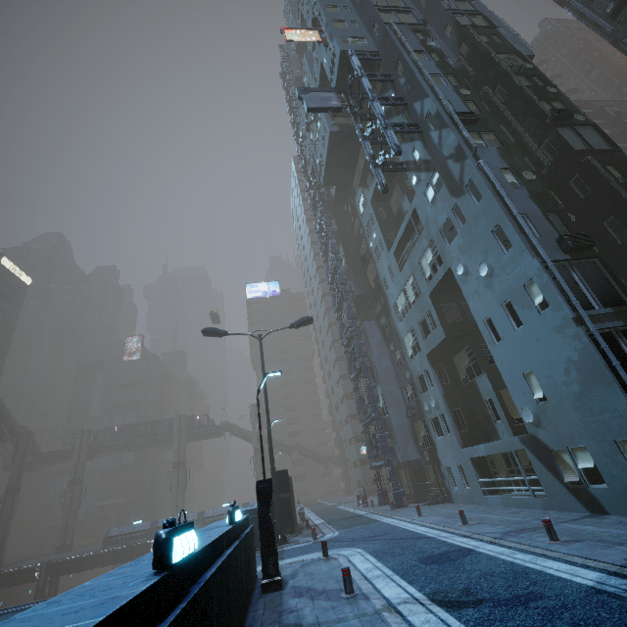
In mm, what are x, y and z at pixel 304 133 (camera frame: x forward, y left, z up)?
(40281, 1196, 23099)

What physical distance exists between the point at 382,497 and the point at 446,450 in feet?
31.4

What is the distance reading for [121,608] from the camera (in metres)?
2.57

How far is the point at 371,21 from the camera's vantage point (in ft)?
79.4

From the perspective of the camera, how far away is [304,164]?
4541 cm

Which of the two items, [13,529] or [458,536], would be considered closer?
[458,536]

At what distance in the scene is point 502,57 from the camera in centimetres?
2141

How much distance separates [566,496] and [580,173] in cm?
1518

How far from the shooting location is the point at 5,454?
52.6 metres

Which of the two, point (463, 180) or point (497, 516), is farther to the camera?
point (463, 180)

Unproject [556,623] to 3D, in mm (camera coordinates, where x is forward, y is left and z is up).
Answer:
(5039, -3913, -4984)

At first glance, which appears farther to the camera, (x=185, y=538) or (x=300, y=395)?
(x=300, y=395)

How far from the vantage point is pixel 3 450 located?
171 ft

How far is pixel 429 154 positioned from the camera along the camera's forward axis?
18484 mm

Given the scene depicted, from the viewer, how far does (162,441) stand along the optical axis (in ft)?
192

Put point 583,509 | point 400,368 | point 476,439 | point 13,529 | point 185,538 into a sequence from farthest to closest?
point 13,529, point 400,368, point 476,439, point 583,509, point 185,538

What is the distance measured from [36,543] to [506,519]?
86874 millimetres

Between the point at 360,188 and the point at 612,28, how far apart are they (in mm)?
27418

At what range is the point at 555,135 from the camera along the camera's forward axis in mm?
17016

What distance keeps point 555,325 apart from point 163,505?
81.1m

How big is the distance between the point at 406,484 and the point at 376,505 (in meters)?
3.34

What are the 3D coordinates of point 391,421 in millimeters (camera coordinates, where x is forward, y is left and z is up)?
(25062, -6226, -8654)

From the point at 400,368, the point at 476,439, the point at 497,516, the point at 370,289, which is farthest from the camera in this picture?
the point at 370,289
